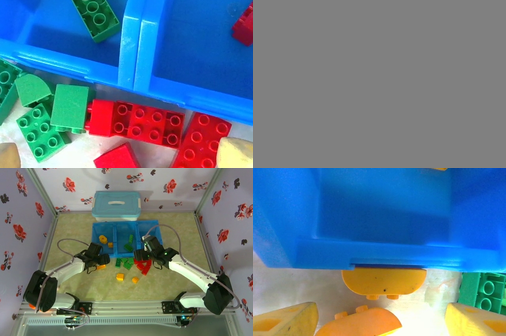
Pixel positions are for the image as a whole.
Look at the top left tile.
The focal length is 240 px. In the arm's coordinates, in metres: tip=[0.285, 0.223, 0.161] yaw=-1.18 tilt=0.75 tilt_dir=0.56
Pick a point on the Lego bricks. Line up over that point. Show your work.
Lego bricks: at (136, 123)
Where the gripper would land: (140, 140)
Offset right in the picture ≈ -0.002 m
Offset up in the picture ≈ 0.015 m
Picture right, in the arm's axes = (cos(yaw), sin(yaw)) = (cos(-1.18), sin(-1.18)) = (0.381, -0.925)
Picture up, in the arm's axes = (-sin(yaw), cos(yaw)) = (0.925, 0.381)
Move = offset right × picture right + offset up × picture up = -0.002 × (0.381, -0.925) + 0.015 × (0.925, 0.381) = (0.013, 0.008) m
Target = tip + move = (0.285, 0.223) + (0.013, 0.008) = (0.298, 0.231) m
Distance to move = √(0.013² + 0.008²) = 0.015 m
Lined up already (within 0.02 m)? 0.015 < 0.02, so yes
